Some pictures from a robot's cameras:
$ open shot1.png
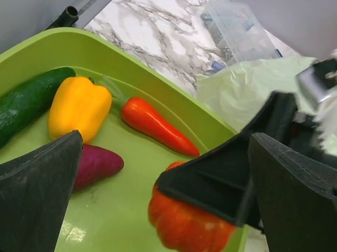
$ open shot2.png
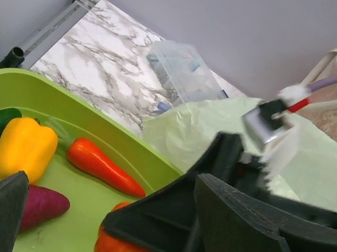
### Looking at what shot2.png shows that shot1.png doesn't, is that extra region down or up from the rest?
Up.

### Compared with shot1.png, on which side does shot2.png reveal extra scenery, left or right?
Right.

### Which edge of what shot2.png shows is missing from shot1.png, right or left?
Right.

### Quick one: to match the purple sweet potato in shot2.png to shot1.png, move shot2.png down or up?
Up.

